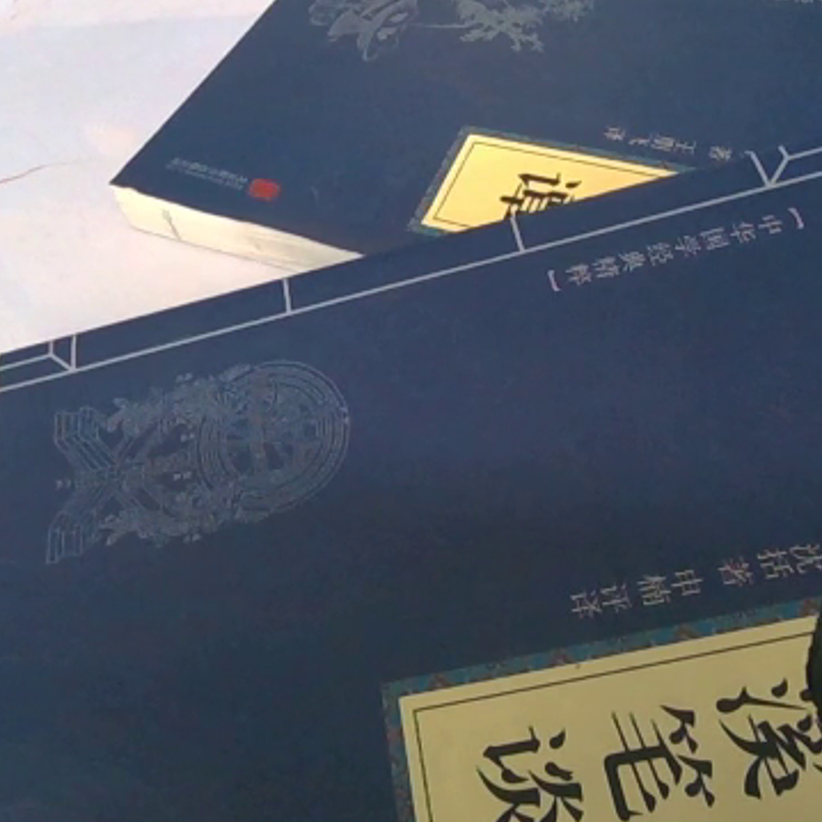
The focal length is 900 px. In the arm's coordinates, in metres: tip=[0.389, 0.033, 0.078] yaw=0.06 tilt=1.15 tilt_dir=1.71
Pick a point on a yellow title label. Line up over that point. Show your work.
Yellow title label: at (681, 747)
Spot straight below the gripper: (434, 755)
Gap right in the picture ≈ 0.037 m
Gap up in the picture ≈ 0.000 m
Picture right, in the arm's axes = (cos(yaw), sin(yaw)) = (cos(0.06), sin(0.06)) = (0.998, 0.060)
Picture up, in the arm's axes = (-sin(yaw), cos(yaw)) = (-0.060, 0.998)
Move = gap right · picture right + gap up · picture up = 0.037 · (0.998, 0.060) + 0.000 · (-0.060, 0.998) = (0.037, 0.002) m
Goal = tip + move = (0.389, 0.033) + (0.037, 0.002) = (0.426, 0.035) m
Distance to move = √(0.037² + 0.002²) = 0.037 m
Lined up already (within 0.02 m)? 0.037 ≥ 0.02, so no
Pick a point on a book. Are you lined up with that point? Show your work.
Book: at (438, 546)
Spot straight below the gripper: (434, 755)
Gap right in the picture ≈ 0.002 m
Gap up in the picture ≈ 0.033 m
Picture right, in the arm's axes = (cos(yaw), sin(yaw)) = (cos(0.06), sin(0.06)) = (0.998, 0.060)
Picture up, in the arm's axes = (-sin(yaw), cos(yaw)) = (-0.060, 0.998)
Move = gap right · picture right + gap up · picture up = 0.002 · (0.998, 0.060) + 0.033 · (-0.060, 0.998) = (0.000, 0.033) m
Goal = tip + move = (0.389, 0.033) + (0.000, 0.033) = (0.389, 0.066) m
Distance to move = √(0.000² + 0.033²) = 0.033 m
Lined up (within 0.02 m)? 0.033 ≥ 0.02, so no
